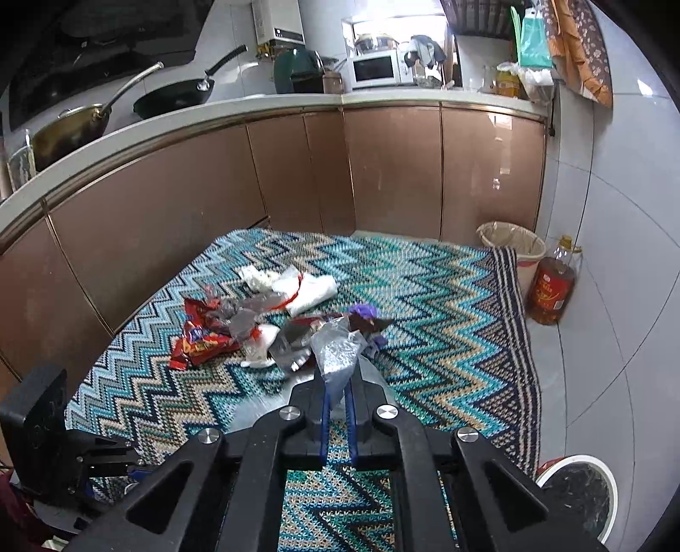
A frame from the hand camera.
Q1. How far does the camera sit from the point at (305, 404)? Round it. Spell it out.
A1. eight centimetres

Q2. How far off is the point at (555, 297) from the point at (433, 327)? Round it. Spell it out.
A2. eighty-one centimetres

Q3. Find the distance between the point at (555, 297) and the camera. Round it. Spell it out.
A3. seventy-one centimetres

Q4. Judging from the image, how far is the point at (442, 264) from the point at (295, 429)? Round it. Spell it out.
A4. thirty-five centimetres

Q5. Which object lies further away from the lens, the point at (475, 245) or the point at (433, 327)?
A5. the point at (475, 245)

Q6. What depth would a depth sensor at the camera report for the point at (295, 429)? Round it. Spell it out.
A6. seven centimetres

